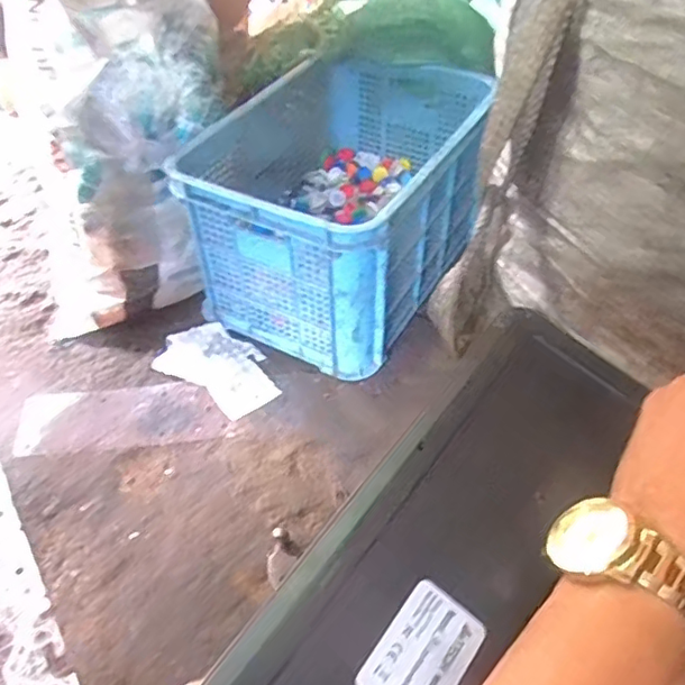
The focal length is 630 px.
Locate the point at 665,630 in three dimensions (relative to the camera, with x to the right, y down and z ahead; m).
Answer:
(0.130, 0.116, 0.256)

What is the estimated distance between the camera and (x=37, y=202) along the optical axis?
131.5 cm

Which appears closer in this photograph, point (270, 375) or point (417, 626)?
point (417, 626)

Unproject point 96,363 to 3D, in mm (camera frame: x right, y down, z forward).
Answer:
(-406, 34, 1044)

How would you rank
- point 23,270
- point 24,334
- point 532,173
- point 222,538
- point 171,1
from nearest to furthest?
point 532,173 < point 222,538 < point 171,1 < point 24,334 < point 23,270

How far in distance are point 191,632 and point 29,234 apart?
863 mm

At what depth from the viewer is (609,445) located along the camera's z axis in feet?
1.21

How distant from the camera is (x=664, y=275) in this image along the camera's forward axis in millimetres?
596

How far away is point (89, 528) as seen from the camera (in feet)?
2.77

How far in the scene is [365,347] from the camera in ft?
3.25

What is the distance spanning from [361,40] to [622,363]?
72.6cm

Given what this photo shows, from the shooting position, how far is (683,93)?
514mm

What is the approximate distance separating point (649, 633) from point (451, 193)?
840 millimetres

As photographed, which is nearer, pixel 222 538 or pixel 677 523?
pixel 677 523

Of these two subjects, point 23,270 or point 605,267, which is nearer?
point 605,267

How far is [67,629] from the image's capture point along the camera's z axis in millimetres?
756

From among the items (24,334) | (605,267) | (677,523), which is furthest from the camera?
(24,334)

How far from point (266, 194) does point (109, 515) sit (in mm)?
622

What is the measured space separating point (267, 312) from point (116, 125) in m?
0.35

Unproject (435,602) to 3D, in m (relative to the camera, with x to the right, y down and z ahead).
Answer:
(0.045, 0.126, 0.308)

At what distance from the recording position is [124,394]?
0.99m

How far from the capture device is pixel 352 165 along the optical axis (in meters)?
1.27

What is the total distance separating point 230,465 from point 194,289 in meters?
0.33
